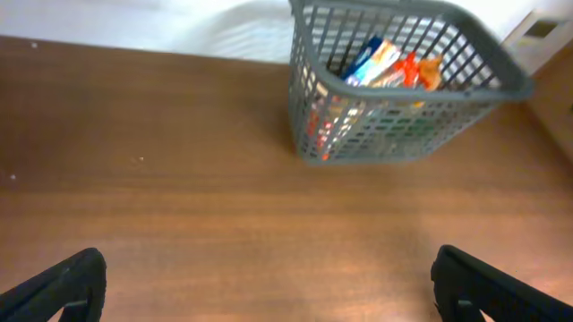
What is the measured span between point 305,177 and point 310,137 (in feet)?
0.37

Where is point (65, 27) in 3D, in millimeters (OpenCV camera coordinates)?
(-532, -323, 690)

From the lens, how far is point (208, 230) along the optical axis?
21.35 inches

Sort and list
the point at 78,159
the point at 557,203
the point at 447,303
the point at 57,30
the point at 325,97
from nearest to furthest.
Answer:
the point at 447,303 → the point at 325,97 → the point at 78,159 → the point at 57,30 → the point at 557,203

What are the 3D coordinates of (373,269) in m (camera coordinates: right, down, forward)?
(0.169, 0.211, 0.566)

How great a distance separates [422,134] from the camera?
0.59m

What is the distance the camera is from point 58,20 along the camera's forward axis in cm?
67.5

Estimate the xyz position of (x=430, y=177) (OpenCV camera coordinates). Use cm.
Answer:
(35.7, 3.9, 72.5)

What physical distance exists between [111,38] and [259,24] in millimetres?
374

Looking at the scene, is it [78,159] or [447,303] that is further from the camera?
[78,159]

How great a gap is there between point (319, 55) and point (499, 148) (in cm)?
60.4

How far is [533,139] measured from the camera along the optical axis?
2.945ft

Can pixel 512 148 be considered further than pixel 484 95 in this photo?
Yes

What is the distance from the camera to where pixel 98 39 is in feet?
2.38

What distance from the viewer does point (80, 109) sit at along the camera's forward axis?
626 mm

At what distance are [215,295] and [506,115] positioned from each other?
1019mm

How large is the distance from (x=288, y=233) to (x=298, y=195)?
0.09 m

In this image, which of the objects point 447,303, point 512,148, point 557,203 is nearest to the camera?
point 447,303

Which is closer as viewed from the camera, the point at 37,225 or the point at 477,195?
the point at 37,225

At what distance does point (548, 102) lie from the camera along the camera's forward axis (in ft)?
3.13

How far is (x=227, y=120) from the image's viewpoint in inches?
27.27

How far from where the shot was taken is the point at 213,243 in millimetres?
531

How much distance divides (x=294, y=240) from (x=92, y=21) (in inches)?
27.33
